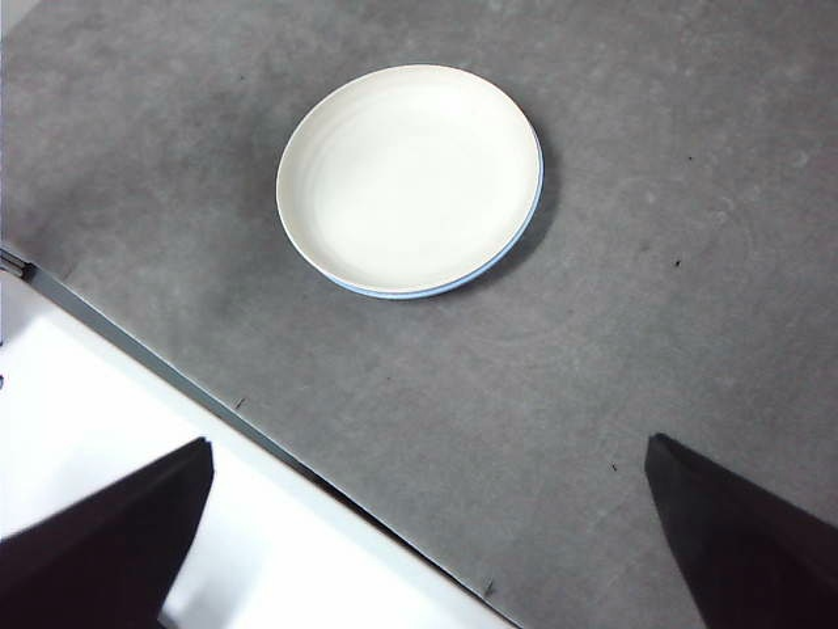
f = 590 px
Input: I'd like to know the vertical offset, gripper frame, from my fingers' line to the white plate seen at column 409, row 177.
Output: 0.2 cm up
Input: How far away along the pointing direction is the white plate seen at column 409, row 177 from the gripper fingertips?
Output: 37.7 cm
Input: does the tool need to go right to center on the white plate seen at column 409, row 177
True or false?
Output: false
